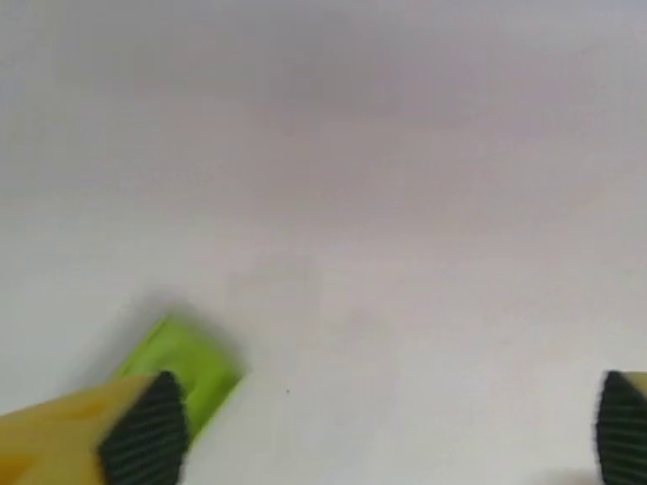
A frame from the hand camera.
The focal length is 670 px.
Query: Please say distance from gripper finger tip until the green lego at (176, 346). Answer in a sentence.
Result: The gap from the gripper tips to the green lego at (176, 346) is around 0.130 meters.
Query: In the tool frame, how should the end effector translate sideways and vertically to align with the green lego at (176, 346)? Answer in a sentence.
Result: Aligning the claw with the green lego at (176, 346) in the gripper's frame takes 0.064 meters to the left and 0.069 meters down.
